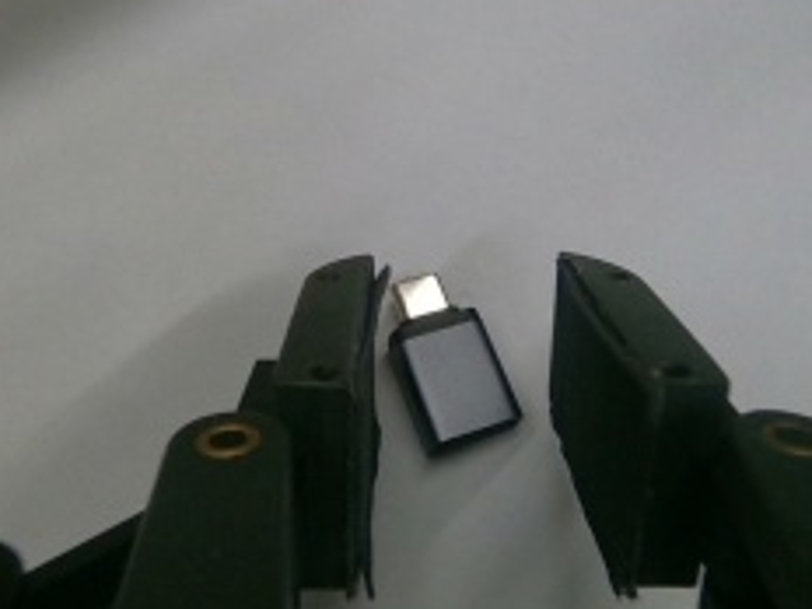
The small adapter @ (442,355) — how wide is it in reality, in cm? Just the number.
1.4
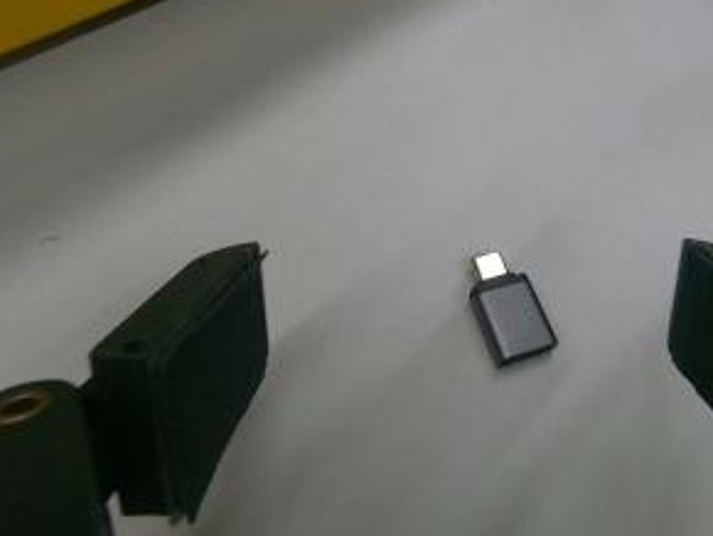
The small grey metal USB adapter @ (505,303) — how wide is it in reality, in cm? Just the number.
1.4
